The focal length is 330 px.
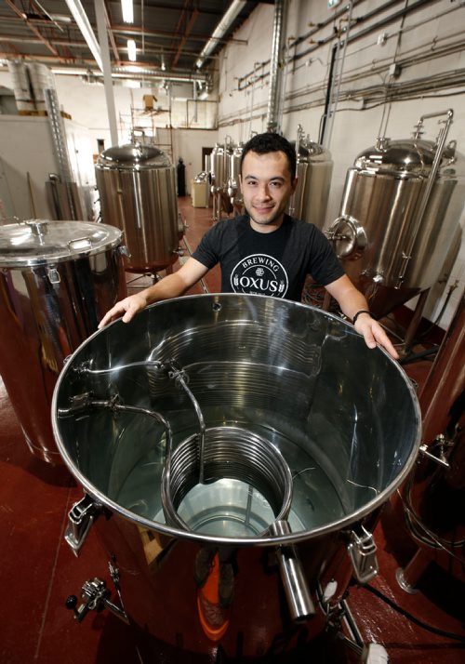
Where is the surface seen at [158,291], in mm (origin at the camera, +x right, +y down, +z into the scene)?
(-243, -133, 1075)

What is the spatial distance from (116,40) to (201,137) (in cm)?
269

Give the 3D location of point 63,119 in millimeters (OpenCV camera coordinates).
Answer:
(-1416, -1783, 2744)

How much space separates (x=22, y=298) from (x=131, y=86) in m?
13.0

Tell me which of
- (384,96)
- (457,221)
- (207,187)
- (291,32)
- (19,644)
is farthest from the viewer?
(207,187)

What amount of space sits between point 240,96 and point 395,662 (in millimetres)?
8821

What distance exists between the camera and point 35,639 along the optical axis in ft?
3.14

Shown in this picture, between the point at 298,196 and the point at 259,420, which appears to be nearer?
the point at 259,420

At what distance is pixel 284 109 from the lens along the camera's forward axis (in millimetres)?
4969

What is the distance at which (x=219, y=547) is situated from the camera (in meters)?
0.40

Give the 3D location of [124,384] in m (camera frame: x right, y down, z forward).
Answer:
(-0.32, 0.16, 0.98)

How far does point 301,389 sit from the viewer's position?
115 centimetres

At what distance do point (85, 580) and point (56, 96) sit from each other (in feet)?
10.7

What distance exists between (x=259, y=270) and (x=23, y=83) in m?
2.77

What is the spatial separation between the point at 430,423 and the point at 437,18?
111 inches

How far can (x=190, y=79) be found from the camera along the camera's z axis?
9.65 m

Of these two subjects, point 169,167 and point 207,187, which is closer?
point 169,167

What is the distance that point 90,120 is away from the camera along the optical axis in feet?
32.6

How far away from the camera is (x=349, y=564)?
541 mm

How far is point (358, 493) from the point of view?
2.91ft

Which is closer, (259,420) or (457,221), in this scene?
(259,420)

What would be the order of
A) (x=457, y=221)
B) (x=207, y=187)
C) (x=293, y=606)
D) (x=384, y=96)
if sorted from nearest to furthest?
1. (x=293, y=606)
2. (x=457, y=221)
3. (x=384, y=96)
4. (x=207, y=187)

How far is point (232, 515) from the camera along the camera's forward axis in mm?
1062
